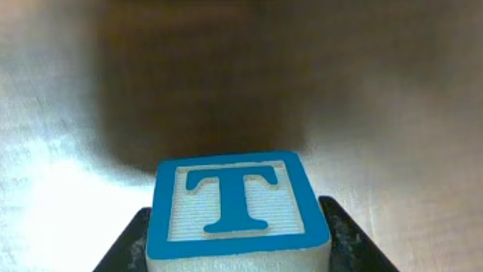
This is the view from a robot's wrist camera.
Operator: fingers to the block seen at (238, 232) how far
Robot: 1.0 inches in a straight line.
